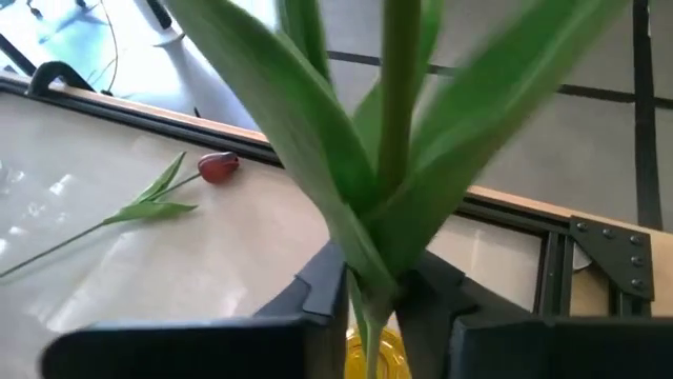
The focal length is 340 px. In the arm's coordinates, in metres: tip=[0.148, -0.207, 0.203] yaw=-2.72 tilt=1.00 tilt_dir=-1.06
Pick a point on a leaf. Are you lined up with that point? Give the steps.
Leaf: at (480, 108)
Spot straight below the gripper: (375, 247)
Offset right in the image ≈ 0.026 m
Offset up in the image ≈ 0.010 m
Image right, in the arm's axes = (cos(yaw), sin(yaw)) = (cos(-2.72), sin(-2.72)) = (-0.912, -0.409)
Image up, in the arm's axes = (-sin(yaw), cos(yaw)) = (0.409, -0.912)
Move = offset right × image right + offset up × image up = 0.026 × (-0.912, -0.409) + 0.010 × (0.409, -0.912) = (-0.020, -0.020) m
Target = tip + move = (0.148, -0.207) + (-0.020, -0.020) = (0.128, -0.227) m
Distance to move = √((-0.020)² + (-0.020)²) = 0.028 m
Lined up (within 0.02 m)? 0.028 ≥ 0.02, so no
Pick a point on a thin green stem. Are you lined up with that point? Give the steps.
Thin green stem: at (74, 238)
Spot straight below the gripper: (375, 247)
Offset right in the image ≈ -0.348 m
Offset up in the image ≈ 0.130 m
Image right, in the arm's axes = (cos(yaw), sin(yaw)) = (cos(-2.72), sin(-2.72)) = (-0.912, -0.409)
Image up, in the arm's axes = (-sin(yaw), cos(yaw)) = (0.409, -0.912)
Move = offset right × image right + offset up × image up = -0.348 × (-0.912, -0.409) + 0.130 × (0.409, -0.912) = (0.371, 0.024) m
Target = tip + move = (0.148, -0.207) + (0.371, 0.024) = (0.519, -0.183) m
Distance to move = √(0.371² + 0.024²) = 0.372 m
Lined up (within 0.02 m)? 0.372 ≥ 0.02, so no
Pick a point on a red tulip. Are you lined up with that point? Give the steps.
Red tulip: at (218, 163)
Spot straight below the gripper: (375, 247)
Offset right in the image ≈ -0.179 m
Offset up in the image ≈ 0.202 m
Image right, in the arm's axes = (cos(yaw), sin(yaw)) = (cos(-2.72), sin(-2.72)) = (-0.912, -0.409)
Image up, in the arm's axes = (-sin(yaw), cos(yaw)) = (0.409, -0.912)
Move = offset right × image right + offset up × image up = -0.179 × (-0.912, -0.409) + 0.202 × (0.409, -0.912) = (0.246, -0.111) m
Target = tip + move = (0.148, -0.207) + (0.246, -0.111) = (0.394, -0.318) m
Distance to move = √(0.246² + (-0.111)²) = 0.270 m
Lined up (within 0.02 m)? 0.270 ≥ 0.02, so no
